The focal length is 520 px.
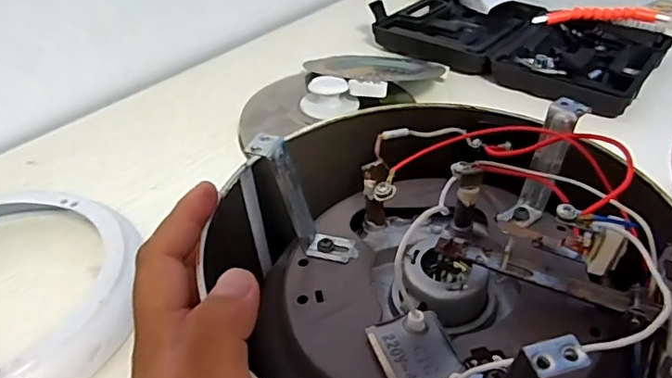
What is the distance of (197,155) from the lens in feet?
1.78

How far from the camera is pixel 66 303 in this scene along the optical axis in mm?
381

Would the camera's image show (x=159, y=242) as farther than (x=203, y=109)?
No

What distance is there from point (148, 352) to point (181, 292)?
2.4 cm

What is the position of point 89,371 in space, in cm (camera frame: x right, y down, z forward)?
(-14.6, 11.2, 32.7)

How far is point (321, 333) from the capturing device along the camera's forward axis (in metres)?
0.22

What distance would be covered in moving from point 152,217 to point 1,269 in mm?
111

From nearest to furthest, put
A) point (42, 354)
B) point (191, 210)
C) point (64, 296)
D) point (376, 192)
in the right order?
point (191, 210) < point (376, 192) < point (42, 354) < point (64, 296)

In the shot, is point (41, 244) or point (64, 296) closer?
point (64, 296)

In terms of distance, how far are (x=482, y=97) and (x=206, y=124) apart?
0.32 metres

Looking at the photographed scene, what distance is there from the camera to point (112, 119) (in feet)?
1.94

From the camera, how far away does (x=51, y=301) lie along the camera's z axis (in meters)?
0.39

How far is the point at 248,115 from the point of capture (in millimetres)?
537

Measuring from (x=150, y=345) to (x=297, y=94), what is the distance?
40.2 centimetres

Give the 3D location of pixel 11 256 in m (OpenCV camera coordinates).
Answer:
(-0.247, 0.054, 0.433)

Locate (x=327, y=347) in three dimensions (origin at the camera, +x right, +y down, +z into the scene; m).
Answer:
(-0.002, 0.066, 0.211)

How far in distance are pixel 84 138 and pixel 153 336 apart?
426mm

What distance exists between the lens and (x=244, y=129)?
1.710 ft

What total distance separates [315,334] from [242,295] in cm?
5.4

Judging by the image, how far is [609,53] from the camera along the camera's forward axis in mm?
654

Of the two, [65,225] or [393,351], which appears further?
[65,225]

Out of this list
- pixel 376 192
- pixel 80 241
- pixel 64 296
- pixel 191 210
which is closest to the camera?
pixel 191 210

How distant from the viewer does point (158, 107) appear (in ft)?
2.00
